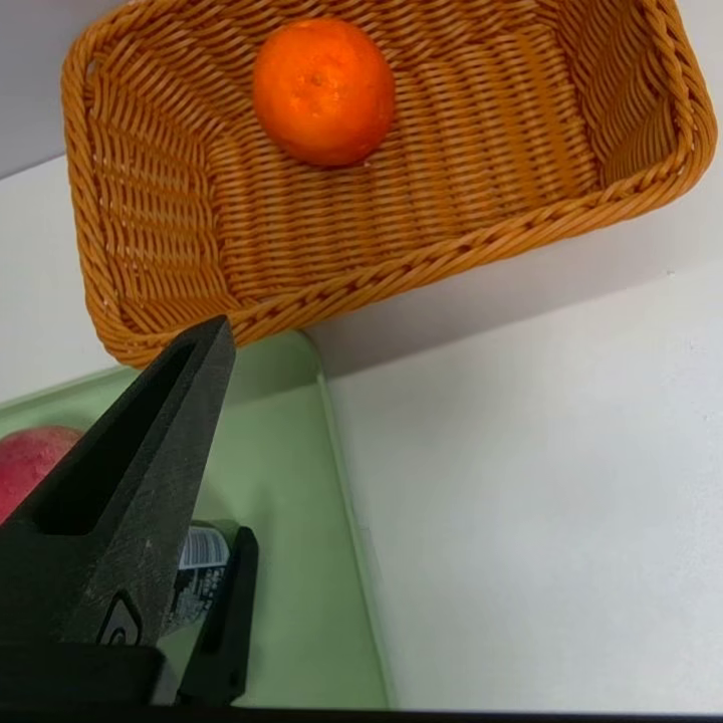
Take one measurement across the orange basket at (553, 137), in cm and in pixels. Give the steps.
Real size: about 29.4 cm
Opposite edges: (73, 198), (694, 59)
Size in pixels = sqrt((694 - 73)^2 + (198 - 59)^2) = 636 px
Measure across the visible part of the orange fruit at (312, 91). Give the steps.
Real size: about 6.9 cm
Opposite edges: (253, 91), (394, 91)
Size in pixels = 394 - 253 = 141 px
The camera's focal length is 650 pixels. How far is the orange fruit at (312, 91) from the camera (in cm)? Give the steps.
Depth = focal length * real size / size in pixels = 650 * 6.9 / 141 = 31.8 cm
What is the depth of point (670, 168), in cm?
26.2
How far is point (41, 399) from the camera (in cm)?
40.6
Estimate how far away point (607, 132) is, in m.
0.329
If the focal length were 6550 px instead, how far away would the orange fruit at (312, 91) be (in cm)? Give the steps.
Depth = focal length * real size / size in pixels = 6550 * 6.9 / 141 = 320.5 cm
